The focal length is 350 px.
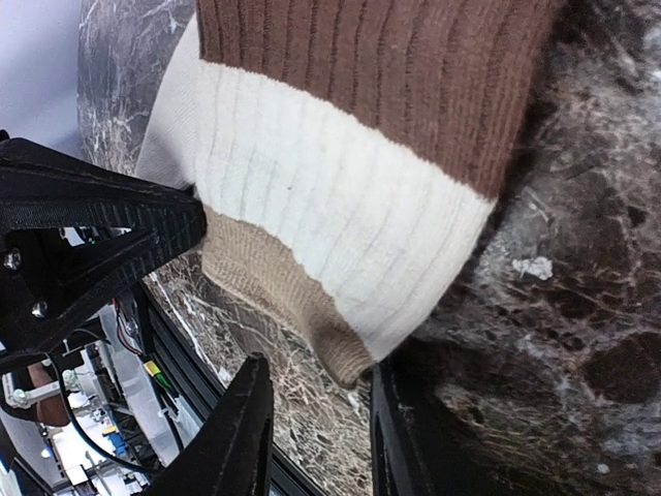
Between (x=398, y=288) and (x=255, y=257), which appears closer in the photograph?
(x=398, y=288)

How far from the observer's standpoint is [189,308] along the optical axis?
0.597 feet

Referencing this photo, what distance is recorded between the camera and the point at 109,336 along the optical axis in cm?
48.9

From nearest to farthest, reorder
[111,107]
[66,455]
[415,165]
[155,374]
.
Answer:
[415,165] < [111,107] < [155,374] < [66,455]

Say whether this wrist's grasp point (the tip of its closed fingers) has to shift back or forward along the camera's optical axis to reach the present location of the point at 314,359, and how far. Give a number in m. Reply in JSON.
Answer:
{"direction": "forward", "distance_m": 0.032}

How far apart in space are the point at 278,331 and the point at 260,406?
54mm

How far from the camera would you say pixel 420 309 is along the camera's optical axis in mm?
71

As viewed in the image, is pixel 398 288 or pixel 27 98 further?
pixel 27 98

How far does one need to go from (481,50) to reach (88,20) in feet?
1.258

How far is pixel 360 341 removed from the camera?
0.082 meters

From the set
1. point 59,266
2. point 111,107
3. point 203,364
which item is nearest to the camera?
point 59,266

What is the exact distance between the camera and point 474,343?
70 mm

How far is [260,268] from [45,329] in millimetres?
79

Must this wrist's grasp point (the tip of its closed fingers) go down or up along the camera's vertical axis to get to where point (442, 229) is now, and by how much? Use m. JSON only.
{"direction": "up", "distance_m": 0.033}

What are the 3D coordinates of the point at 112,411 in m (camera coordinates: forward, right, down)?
(2.842, -2.070, 1.615)

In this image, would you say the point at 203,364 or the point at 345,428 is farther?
the point at 203,364

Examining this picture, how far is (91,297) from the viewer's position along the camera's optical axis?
0.331 feet

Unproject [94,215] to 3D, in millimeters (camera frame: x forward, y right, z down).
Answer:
(89, -66, -10)

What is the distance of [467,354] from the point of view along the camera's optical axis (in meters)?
0.072

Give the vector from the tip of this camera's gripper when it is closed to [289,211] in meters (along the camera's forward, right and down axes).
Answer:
(0.007, -0.009, -0.039)

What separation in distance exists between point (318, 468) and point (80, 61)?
0.434 metres

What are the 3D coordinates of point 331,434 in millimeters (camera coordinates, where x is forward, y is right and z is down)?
(118, 4, 68)

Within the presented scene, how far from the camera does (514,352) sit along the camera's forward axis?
63 millimetres

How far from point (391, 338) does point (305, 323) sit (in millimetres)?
26

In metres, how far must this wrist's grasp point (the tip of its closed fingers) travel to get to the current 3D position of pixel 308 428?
0.063

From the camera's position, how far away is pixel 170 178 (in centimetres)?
11.3

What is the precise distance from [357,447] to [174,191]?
10.6 centimetres
